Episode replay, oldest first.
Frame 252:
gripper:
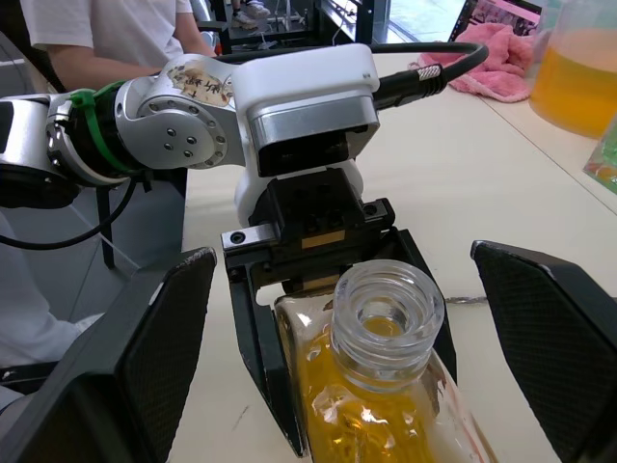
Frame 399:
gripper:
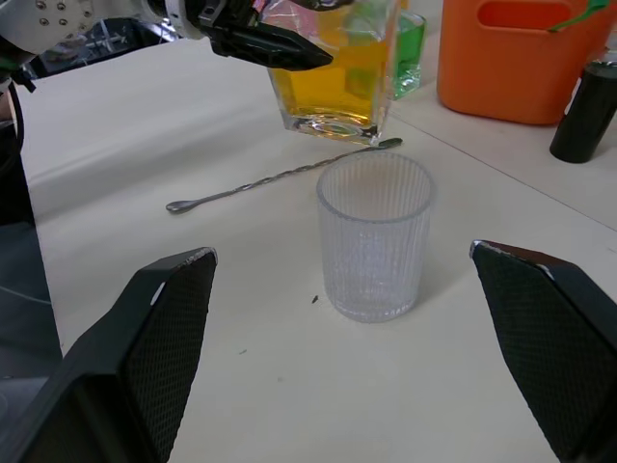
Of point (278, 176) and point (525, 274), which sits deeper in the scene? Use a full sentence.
Of point (278, 176) and point (525, 274), the one farther from the camera is point (278, 176).
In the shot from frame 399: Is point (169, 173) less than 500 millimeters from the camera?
Yes.
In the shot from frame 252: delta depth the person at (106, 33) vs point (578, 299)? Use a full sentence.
The depth of the person at (106, 33) exceeds that of point (578, 299) by 765 millimeters.
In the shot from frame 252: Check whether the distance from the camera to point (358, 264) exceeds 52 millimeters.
Yes.
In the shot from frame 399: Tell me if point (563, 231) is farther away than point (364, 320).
Yes.
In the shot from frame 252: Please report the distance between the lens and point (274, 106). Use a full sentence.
The picture puts point (274, 106) at a depth of 107 millimeters.
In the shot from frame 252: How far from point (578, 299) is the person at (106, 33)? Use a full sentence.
The direct distance between the person at (106, 33) and point (578, 299) works out to 1011 millimeters.
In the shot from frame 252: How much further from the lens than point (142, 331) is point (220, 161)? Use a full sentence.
Point (220, 161) is farther from the camera than point (142, 331) by 175 millimeters.
